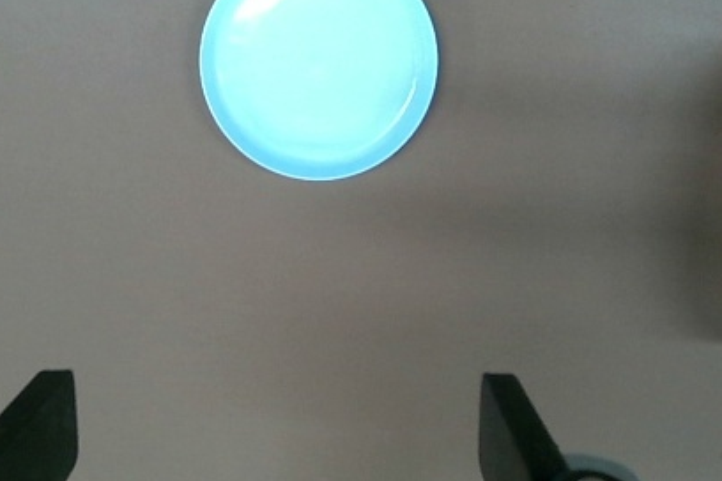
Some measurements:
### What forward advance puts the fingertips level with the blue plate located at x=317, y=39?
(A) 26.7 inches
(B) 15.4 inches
(B)

